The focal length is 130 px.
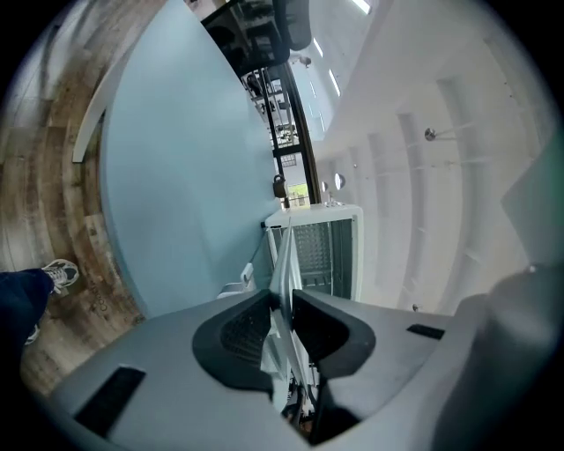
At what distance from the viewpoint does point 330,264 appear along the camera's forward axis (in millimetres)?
615

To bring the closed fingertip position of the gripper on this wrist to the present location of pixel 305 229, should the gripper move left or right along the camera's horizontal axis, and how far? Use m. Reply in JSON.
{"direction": "right", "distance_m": 0.105}

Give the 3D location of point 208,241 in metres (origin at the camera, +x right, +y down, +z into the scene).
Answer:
(-0.093, 0.020, 0.160)

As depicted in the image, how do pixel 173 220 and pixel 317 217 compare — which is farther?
pixel 317 217

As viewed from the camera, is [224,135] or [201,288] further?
[224,135]

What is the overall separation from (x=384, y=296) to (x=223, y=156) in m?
5.59

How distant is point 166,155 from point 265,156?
1.748ft

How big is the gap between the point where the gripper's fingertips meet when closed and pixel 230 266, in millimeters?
126

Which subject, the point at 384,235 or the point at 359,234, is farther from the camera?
the point at 384,235

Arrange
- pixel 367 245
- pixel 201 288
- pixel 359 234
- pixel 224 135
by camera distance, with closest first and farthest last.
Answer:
1. pixel 201 288
2. pixel 224 135
3. pixel 359 234
4. pixel 367 245

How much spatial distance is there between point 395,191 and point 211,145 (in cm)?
421.2

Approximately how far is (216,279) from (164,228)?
0.10 m

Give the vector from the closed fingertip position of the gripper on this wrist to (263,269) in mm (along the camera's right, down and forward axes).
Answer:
(-52, 62, 234)

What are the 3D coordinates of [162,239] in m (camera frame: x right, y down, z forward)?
(-0.105, 0.012, 0.096)

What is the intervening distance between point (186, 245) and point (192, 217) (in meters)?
0.03

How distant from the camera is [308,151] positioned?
2.701ft

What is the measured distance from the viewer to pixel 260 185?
16.96 inches

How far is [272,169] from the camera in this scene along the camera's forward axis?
69.4 cm

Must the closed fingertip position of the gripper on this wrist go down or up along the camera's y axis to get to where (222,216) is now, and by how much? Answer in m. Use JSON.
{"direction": "up", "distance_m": 0.069}

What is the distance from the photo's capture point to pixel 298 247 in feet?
2.03

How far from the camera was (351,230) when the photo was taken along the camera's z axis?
33.2 centimetres

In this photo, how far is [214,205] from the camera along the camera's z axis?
0.18m

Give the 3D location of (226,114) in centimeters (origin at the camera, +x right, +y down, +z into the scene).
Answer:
(-12.0, -25.2, 23.6)

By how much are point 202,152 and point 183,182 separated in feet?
0.21

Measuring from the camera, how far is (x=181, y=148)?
12.3 cm

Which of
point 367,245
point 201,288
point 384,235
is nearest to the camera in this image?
point 201,288

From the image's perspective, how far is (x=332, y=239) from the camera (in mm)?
573
